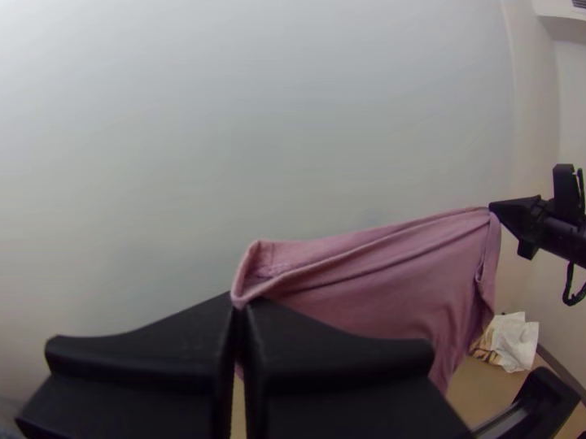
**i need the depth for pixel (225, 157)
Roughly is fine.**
~43 cm

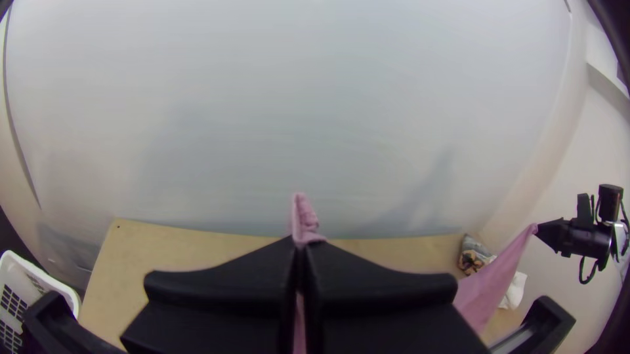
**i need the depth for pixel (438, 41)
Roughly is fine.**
~31 cm

